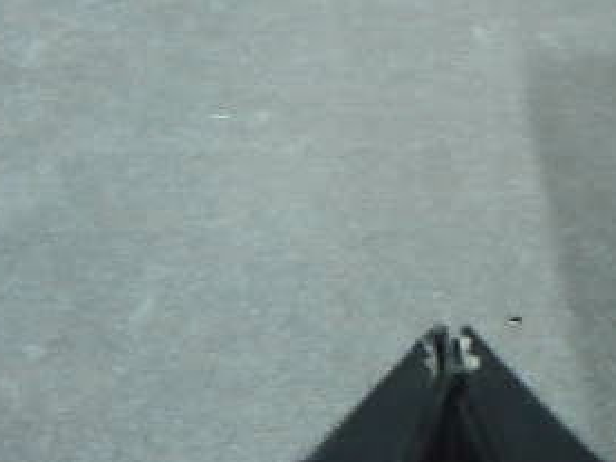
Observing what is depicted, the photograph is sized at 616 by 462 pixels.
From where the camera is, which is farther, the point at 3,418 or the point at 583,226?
the point at 583,226

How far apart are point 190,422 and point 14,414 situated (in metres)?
0.05

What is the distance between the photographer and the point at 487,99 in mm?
411

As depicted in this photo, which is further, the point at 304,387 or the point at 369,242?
the point at 369,242

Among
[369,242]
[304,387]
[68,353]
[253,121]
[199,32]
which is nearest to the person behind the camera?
[304,387]

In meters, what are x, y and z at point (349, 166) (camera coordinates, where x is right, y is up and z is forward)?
(0.015, 0.024, 0.381)

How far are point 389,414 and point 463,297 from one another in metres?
0.21

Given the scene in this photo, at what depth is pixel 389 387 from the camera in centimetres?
11.3

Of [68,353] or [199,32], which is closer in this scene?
[68,353]

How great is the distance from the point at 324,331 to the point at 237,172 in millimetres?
96

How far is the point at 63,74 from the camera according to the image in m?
0.46

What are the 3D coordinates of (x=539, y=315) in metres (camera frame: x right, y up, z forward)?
(0.070, -0.026, 0.306)

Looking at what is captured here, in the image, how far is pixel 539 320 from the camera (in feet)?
1.00

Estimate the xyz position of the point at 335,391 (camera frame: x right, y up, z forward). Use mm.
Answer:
(8, -45, 292)

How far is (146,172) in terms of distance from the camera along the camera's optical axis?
0.39 m

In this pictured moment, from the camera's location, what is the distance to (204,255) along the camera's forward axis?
34.8 cm

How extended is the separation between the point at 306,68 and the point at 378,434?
357 mm

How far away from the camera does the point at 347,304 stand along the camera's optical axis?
1.052 feet

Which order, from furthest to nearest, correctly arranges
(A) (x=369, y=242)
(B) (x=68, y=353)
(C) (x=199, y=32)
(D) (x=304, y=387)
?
(C) (x=199, y=32) → (A) (x=369, y=242) → (B) (x=68, y=353) → (D) (x=304, y=387)

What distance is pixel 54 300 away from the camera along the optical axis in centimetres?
33.7

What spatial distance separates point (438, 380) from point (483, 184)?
25.7 centimetres

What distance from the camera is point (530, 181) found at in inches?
14.25
